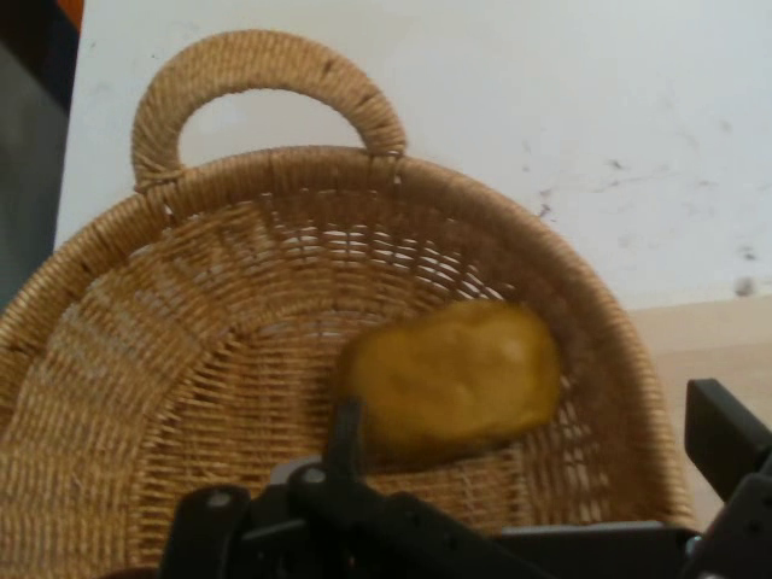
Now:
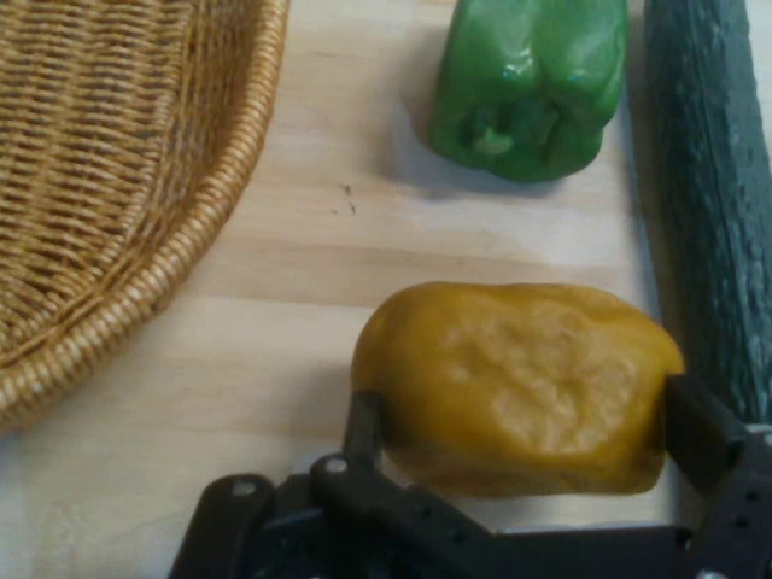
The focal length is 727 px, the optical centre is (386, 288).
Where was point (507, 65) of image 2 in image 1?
out of view
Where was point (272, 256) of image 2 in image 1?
out of view
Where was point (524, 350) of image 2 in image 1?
moved
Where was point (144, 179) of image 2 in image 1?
out of view
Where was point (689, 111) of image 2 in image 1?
out of view
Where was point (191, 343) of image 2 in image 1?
out of view
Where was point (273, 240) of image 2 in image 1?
out of view
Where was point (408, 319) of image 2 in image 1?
moved
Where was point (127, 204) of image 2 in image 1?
out of view
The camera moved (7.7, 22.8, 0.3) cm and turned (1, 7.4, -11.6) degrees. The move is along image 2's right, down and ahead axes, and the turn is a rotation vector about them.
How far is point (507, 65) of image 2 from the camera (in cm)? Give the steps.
Same point in image 1: out of view, so can't triangulate
Depth ≈ 25.0 cm
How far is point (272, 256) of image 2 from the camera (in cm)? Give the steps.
Same point in image 1: out of view, so can't triangulate
Depth ≈ 27.0 cm
